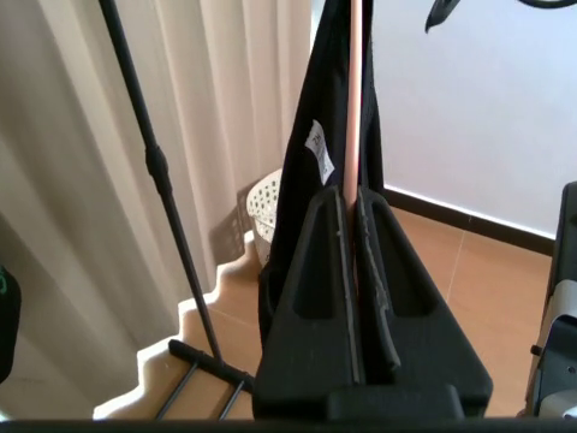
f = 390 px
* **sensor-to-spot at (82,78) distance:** 73.3 centimeters
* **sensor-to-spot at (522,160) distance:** 131.3 centimeters
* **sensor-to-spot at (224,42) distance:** 102.8 centimeters
